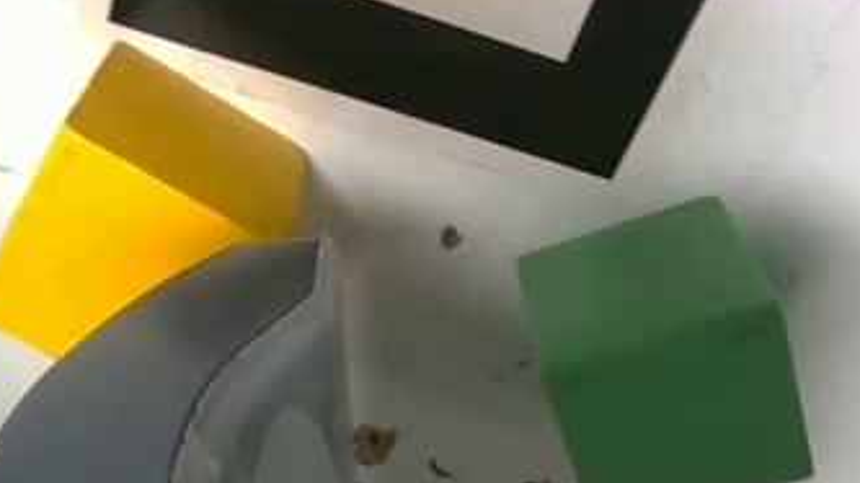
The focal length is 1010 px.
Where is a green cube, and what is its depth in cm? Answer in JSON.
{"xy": [657, 326], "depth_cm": 16.6}
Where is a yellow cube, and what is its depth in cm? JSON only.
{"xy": [158, 174], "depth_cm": 15.4}
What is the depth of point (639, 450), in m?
0.174
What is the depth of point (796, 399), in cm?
16.6
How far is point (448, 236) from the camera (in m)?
0.199
